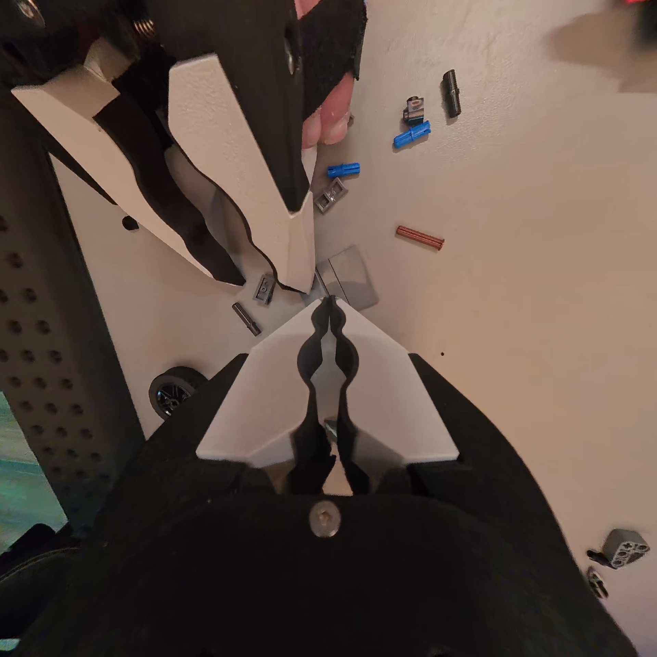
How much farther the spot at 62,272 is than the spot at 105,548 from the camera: 5.0 in.
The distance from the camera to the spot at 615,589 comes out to 7.4 in.
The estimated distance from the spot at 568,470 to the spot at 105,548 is 8.8 in.
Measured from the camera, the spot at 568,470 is 6.6 in away.
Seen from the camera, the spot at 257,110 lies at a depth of 2.5 in.
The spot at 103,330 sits 7.8 in from the camera.
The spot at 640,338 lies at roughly 5.4 in from the camera.
